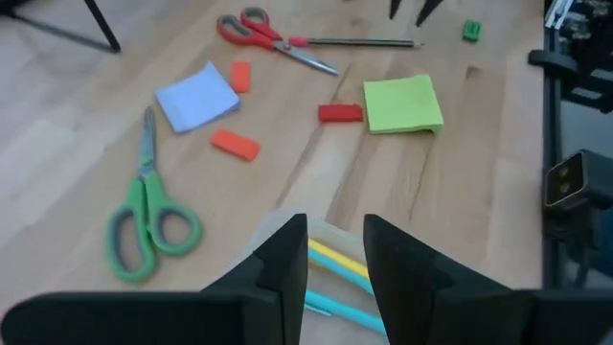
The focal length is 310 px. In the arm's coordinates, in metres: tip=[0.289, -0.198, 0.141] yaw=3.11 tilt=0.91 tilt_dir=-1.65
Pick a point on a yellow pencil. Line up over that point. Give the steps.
Yellow pencil: at (350, 264)
Going straight down, the gripper lands at: (311, 303)
Offset right in the image: about 0.030 m
Offset up in the image: about 0.030 m
Image right, in the arm's axes = (cos(yaw), sin(yaw)) = (cos(3.11), sin(3.11)) = (-1.000, 0.032)
Image up, in the arm's axes = (-sin(yaw), cos(yaw)) = (-0.032, -1.000)
Move = offset right * image right + offset up * image up = 0.030 * (-1.000, 0.032) + 0.030 * (-0.032, -1.000) = (-0.031, -0.029) m
Goal = tip + move = (0.289, -0.198) + (-0.031, -0.029) = (0.258, -0.227) m
Distance to move = sqrt((-0.031)^2 + (-0.029)^2) = 0.042 m
Lined up already (within 0.02 m)? 0.042 >= 0.02, so no
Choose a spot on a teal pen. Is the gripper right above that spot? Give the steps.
Teal pen: at (322, 305)
Going straight down, the gripper lands at: (311, 303)
Offset right in the image: about 0.007 m
Offset up in the image: about -0.001 m
Image right, in the arm's axes = (cos(yaw), sin(yaw)) = (cos(3.11), sin(3.11)) = (-1.000, 0.032)
Image up, in the arm's axes = (-sin(yaw), cos(yaw)) = (-0.032, -1.000)
Move = offset right * image right + offset up * image up = 0.007 * (-1.000, 0.032) + (-0.001) * (-0.032, -1.000) = (-0.007, 0.001) m
Goal = tip + move = (0.289, -0.198) + (-0.007, 0.001) = (0.282, -0.197) m
Distance to move = sqrt((-0.007)^2 + 0.001^2) = 0.007 m
Lined up (within 0.02 m)? 0.007 < 0.02, so yes
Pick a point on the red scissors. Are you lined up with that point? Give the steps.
Red scissors: at (247, 32)
Going straight down, the gripper lands at: (311, 303)
Offset right in the image: about -0.086 m
Offset up in the image: about 0.346 m
Image right, in the arm's axes = (cos(yaw), sin(yaw)) = (cos(3.11), sin(3.11)) = (-1.000, 0.032)
Image up, in the arm's axes = (-sin(yaw), cos(yaw)) = (-0.032, -1.000)
Move = offset right * image right + offset up * image up = -0.086 * (-1.000, 0.032) + 0.346 * (-0.032, -1.000) = (0.075, -0.349) m
Goal = tip + move = (0.289, -0.198) + (0.075, -0.349) = (0.364, -0.547) m
Distance to move = sqrt(0.075^2 + (-0.349)^2) = 0.357 m
Lined up (within 0.02 m)? 0.357 >= 0.02, so no
